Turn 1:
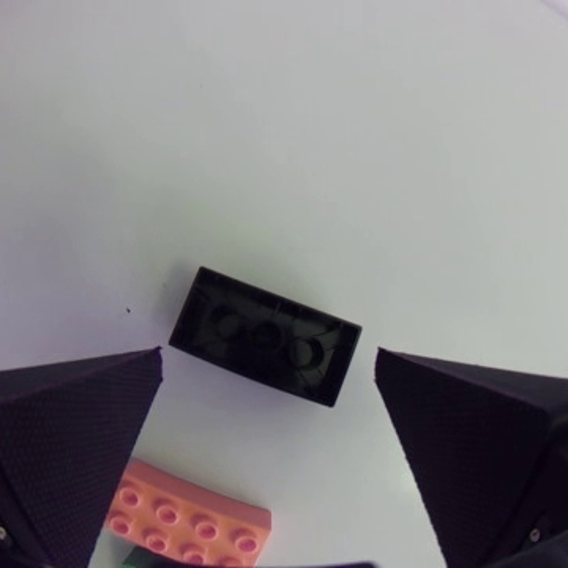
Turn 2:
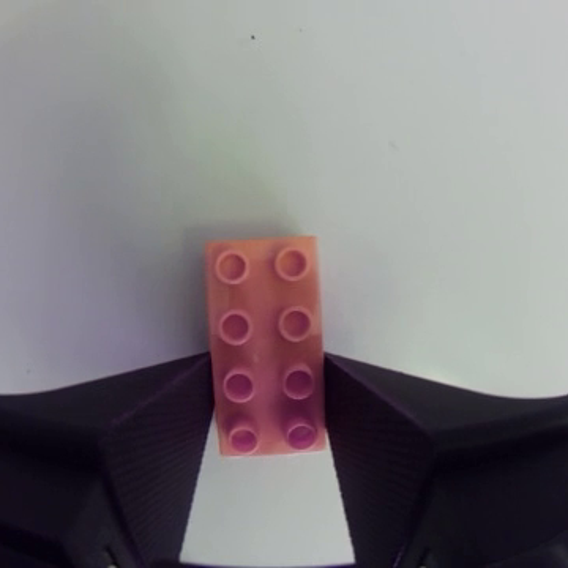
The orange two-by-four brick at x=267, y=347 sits 9.3 cm from the camera.
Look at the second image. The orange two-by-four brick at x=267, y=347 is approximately 3.0 cm in width.
